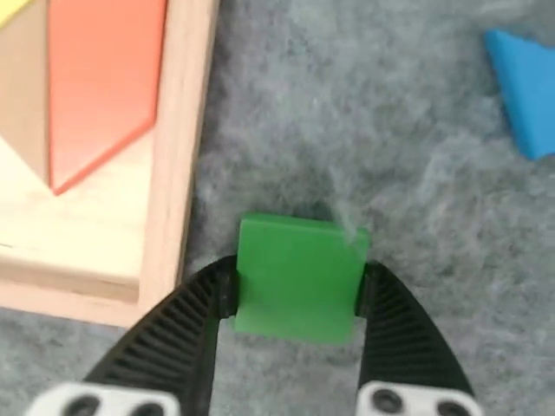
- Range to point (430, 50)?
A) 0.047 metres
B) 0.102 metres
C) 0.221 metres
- B
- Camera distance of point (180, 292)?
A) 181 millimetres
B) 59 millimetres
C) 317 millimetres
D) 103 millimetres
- D
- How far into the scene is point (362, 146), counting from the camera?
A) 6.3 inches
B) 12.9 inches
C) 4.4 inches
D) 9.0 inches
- C
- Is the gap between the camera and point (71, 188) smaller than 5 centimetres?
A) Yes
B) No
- B
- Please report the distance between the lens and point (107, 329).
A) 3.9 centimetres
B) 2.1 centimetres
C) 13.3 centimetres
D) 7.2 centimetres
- C
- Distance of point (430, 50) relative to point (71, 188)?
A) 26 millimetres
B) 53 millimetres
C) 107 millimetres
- C
